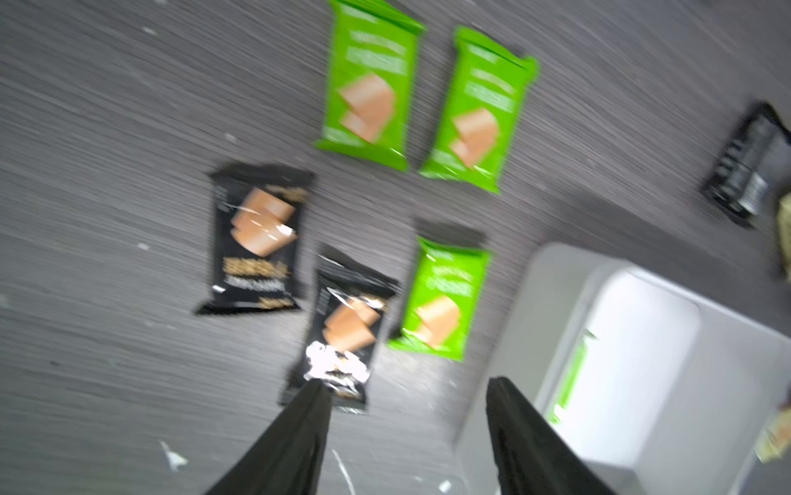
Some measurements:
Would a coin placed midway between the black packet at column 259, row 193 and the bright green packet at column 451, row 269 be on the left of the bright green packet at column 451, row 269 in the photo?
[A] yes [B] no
[A] yes
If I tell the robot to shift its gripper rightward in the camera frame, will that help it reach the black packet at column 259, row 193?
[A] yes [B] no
[B] no
